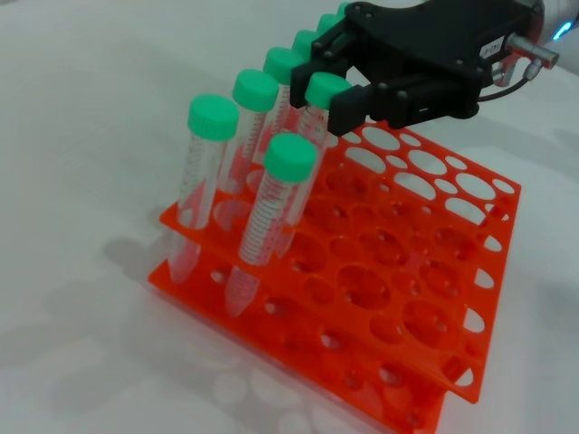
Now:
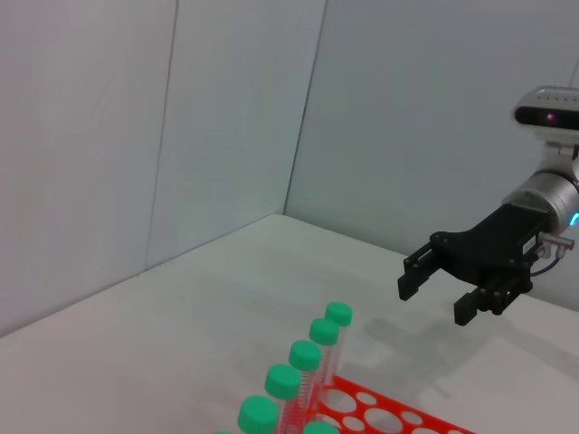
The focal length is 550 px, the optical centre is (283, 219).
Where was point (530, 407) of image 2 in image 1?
[523, 155]
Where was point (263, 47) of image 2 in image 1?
out of view
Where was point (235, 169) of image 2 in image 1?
out of view
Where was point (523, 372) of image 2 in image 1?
[521, 124]
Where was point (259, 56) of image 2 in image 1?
out of view
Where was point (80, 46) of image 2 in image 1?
out of view
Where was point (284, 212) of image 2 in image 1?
out of view
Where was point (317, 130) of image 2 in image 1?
out of view
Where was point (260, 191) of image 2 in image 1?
out of view
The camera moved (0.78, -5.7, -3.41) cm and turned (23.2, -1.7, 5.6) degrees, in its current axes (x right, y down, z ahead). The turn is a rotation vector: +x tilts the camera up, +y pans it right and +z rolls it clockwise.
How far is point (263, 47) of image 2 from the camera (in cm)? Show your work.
Same point in image 1: out of view, so can't triangulate
Depth by eye ~ 76.3 cm
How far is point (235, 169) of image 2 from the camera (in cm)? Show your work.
Same point in image 1: out of view, so can't triangulate
Depth by eye ~ 80.7 cm
